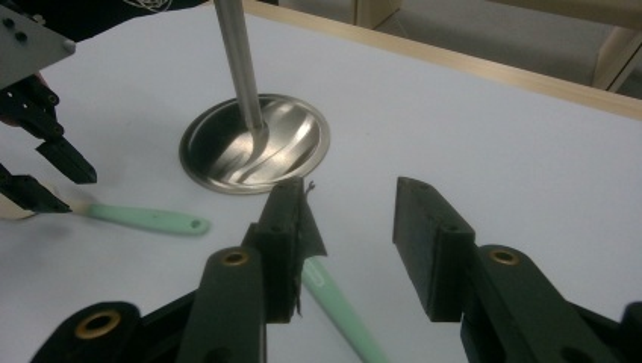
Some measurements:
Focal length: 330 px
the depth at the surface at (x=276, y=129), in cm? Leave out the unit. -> 32.9
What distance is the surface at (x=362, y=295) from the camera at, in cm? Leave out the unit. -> 22.5
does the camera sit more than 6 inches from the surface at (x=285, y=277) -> no
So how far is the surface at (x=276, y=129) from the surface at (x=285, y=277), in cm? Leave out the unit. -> 26.7
